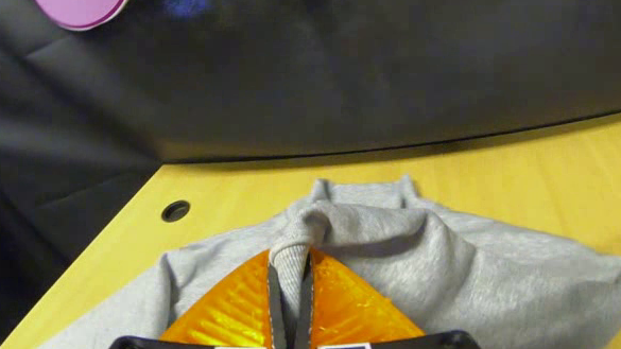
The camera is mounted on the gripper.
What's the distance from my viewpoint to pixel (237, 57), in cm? 40.9 centimeters
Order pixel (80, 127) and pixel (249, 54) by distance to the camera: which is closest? pixel (249, 54)
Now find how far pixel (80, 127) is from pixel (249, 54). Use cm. 38.2 centimeters
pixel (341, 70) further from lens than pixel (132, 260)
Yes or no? no
